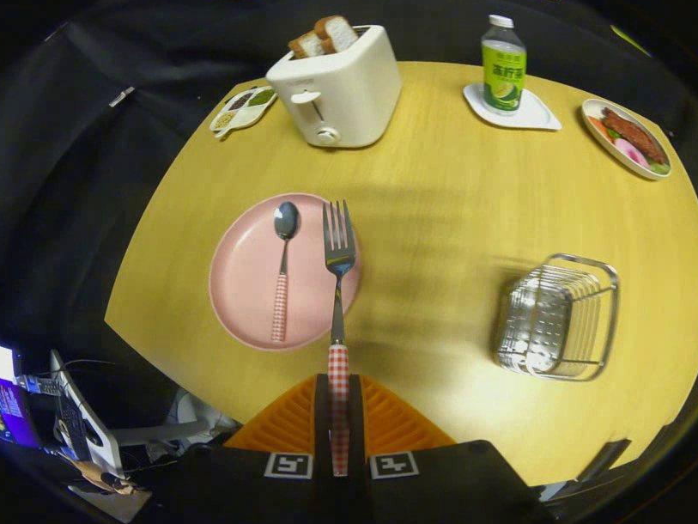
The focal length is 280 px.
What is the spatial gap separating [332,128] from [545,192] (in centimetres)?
29.2

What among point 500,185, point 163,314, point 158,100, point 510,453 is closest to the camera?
point 510,453

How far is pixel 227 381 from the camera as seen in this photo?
0.319 metres

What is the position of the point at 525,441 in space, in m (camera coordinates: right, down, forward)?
(0.188, 0.212, 0.189)

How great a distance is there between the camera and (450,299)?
0.904 feet

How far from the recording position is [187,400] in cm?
119.6

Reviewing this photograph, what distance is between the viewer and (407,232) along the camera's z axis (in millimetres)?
316

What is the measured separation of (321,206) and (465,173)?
0.626 ft

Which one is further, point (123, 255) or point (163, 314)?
point (123, 255)

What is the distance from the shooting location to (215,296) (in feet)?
1.081

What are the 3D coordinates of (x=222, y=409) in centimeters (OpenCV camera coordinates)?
(-17.3, 23.2, 30.9)

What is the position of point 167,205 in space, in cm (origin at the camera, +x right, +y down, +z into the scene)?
(-36.9, -13.6, 48.1)

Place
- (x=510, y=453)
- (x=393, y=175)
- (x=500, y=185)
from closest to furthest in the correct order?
1. (x=510, y=453)
2. (x=500, y=185)
3. (x=393, y=175)

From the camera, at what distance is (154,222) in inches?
18.80

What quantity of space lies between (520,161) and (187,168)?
0.623 metres

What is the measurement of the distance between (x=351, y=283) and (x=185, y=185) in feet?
1.432

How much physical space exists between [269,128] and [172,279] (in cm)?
36.8

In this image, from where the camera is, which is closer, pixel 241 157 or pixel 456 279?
pixel 456 279

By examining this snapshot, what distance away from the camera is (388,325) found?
0.286 m

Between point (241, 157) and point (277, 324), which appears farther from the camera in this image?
point (241, 157)

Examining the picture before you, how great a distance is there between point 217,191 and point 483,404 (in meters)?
0.525

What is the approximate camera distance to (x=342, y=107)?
0.973 ft

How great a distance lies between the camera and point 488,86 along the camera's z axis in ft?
0.969
